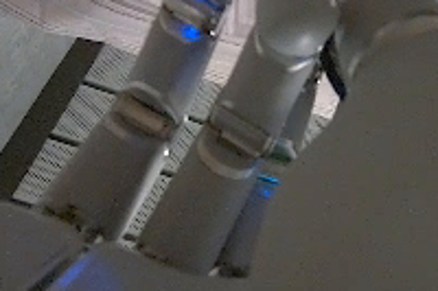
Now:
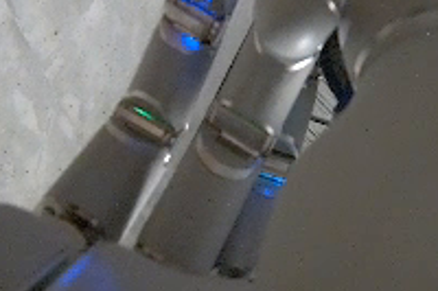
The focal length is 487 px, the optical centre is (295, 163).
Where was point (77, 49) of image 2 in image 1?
out of view
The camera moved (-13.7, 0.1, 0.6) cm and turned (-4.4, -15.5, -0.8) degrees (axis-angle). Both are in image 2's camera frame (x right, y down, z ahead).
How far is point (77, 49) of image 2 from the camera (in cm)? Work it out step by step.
In image 1: out of view, so can't triangulate
Depth by eye ≈ 72.9 cm
